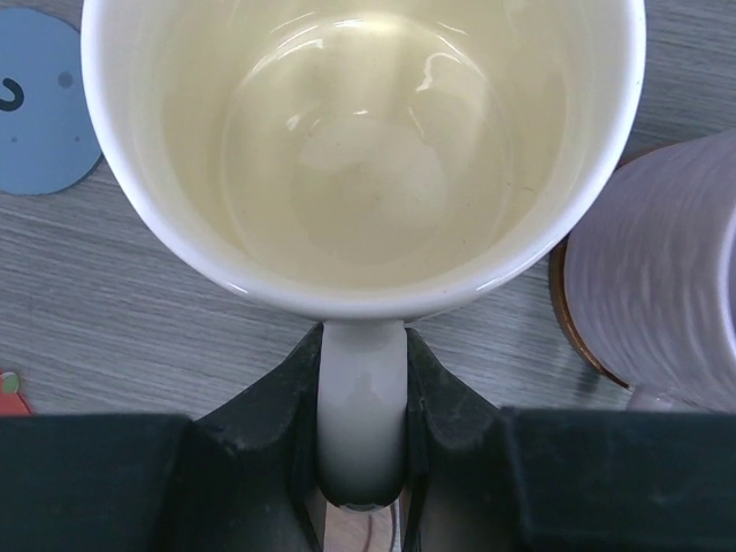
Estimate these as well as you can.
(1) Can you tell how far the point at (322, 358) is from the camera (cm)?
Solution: Around 9.8 centimeters.
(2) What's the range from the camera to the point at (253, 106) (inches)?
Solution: Somewhere near 5.5 inches.
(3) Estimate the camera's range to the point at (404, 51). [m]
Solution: That's 0.148 meters.
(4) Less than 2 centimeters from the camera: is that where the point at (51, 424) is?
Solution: no
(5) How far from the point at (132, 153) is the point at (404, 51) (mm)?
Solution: approx 95 millimeters
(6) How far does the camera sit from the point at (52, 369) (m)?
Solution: 0.229 meters or so.
